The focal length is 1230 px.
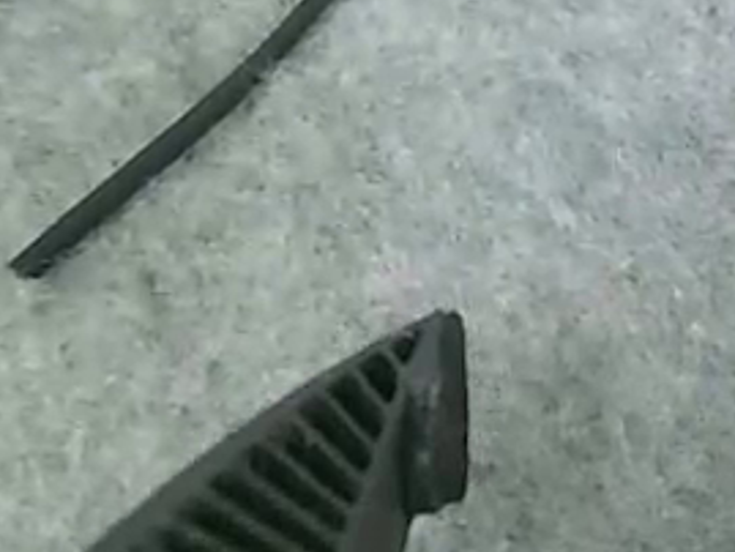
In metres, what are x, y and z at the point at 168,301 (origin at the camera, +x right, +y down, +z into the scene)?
(-0.026, 0.003, 0.171)

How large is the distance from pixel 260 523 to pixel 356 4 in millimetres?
105

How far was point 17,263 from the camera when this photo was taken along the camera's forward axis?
0.169 metres

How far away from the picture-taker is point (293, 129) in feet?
0.591

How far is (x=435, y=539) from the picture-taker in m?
0.166

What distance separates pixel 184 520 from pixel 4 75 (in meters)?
0.097

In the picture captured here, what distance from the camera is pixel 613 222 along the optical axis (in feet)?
0.596

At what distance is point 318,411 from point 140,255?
0.213ft

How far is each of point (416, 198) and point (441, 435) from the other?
0.062 meters

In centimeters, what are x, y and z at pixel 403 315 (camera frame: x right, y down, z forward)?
(0.5, 0.5, 17.4)

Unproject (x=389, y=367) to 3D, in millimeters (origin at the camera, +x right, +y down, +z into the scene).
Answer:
(2, 9, 123)

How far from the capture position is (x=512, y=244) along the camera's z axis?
17.9 cm

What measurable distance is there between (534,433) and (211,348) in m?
0.045

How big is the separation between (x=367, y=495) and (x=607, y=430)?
2.93 inches

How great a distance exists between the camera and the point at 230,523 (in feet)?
0.327

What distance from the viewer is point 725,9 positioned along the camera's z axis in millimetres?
195

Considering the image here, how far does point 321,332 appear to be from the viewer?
17.2 cm

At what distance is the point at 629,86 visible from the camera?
18.9cm
